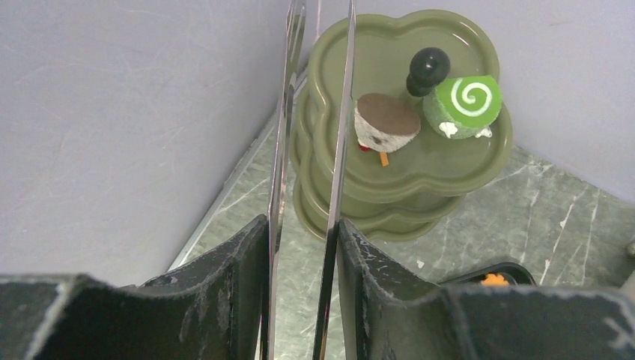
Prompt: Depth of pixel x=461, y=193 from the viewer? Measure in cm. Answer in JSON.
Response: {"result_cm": 28.6}

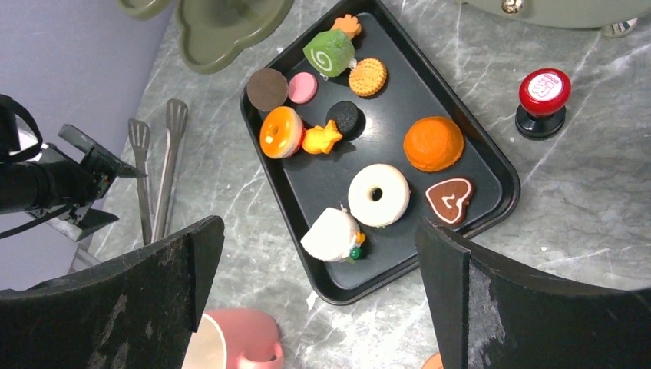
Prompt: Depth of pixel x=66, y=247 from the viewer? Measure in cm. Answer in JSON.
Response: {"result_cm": 64.5}

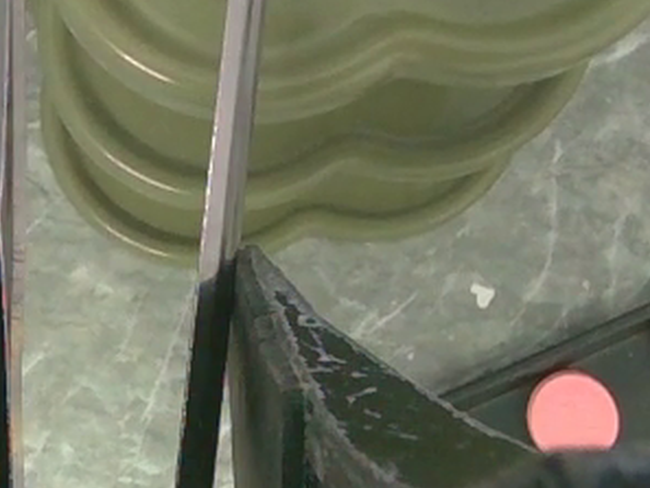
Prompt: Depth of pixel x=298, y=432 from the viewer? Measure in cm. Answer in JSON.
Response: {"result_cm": 8.2}

